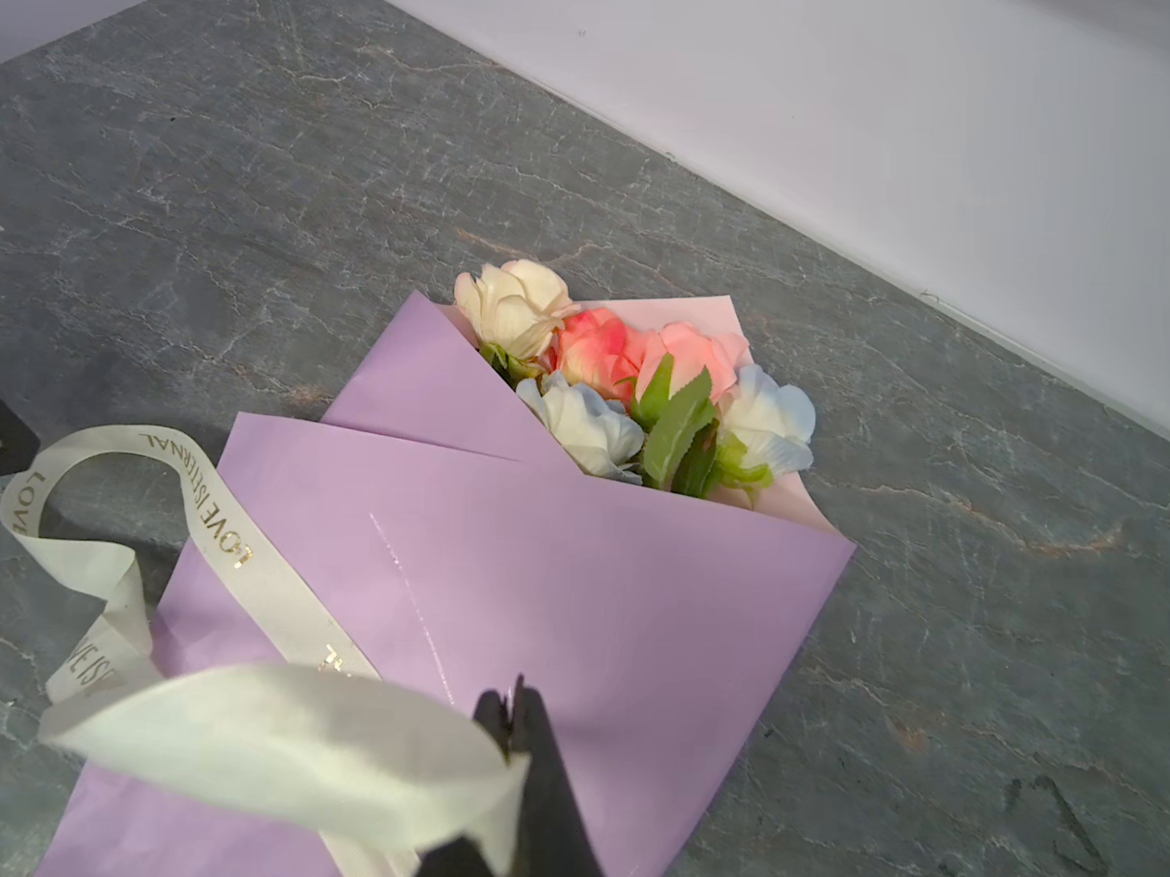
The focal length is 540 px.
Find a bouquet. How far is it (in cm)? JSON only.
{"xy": [409, 545], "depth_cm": 25.0}
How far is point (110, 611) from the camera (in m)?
0.253
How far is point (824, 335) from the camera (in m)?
0.406
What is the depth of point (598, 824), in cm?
22.3
